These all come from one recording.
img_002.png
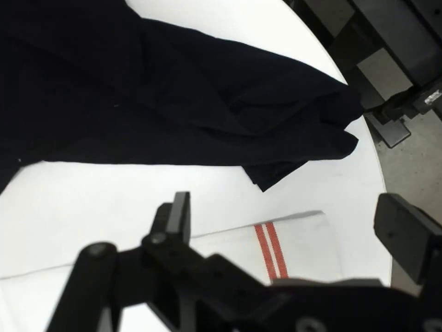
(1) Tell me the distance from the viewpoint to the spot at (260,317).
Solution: 0.076 meters.
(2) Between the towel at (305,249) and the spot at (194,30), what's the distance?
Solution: 0.313 meters.
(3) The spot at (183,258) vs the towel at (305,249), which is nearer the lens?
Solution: The spot at (183,258).
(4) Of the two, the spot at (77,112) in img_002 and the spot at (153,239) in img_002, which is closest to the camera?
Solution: The spot at (153,239) in img_002.
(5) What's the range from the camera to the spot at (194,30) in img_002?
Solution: 0.429 meters.
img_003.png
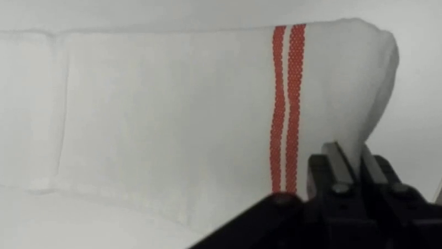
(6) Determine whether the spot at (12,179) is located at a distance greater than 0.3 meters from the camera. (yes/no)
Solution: Yes.
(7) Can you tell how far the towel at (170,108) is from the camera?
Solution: 0.336 meters.
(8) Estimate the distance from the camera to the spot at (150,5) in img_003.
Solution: 0.350 meters.
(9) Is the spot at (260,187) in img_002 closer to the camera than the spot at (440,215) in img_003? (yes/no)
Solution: No.
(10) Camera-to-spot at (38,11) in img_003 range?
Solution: 0.391 meters.
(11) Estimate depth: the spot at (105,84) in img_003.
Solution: 0.361 meters.
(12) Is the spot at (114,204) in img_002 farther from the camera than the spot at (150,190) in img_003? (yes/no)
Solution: Yes.
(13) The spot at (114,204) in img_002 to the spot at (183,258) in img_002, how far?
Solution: 0.401 meters.
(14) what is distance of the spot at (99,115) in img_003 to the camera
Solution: 0.366 meters.
